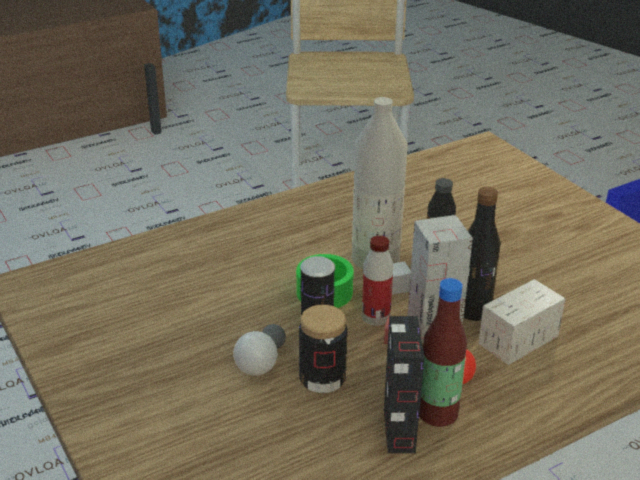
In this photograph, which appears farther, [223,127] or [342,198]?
[223,127]

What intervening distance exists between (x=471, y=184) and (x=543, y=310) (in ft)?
1.731

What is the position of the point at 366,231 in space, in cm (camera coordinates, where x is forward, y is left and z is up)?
(161.4, -8.1, 1.5)

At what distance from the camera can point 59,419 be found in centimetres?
134.3

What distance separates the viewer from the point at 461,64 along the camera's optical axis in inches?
179.94

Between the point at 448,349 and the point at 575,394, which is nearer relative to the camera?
the point at 448,349

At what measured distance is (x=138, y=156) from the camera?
12.338 ft

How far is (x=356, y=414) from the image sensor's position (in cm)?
135.5

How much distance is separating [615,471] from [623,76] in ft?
8.518

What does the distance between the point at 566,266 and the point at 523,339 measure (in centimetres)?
28.6

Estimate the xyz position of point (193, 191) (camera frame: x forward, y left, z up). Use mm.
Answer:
(3532, 481, 184)

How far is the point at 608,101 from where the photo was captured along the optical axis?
4.225 m

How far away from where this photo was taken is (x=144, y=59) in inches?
152.18

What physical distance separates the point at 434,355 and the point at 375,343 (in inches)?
9.10

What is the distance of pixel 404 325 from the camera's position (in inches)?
49.16

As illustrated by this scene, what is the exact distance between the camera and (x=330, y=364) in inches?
53.39

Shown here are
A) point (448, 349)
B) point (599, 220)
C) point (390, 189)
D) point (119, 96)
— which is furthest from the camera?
point (119, 96)
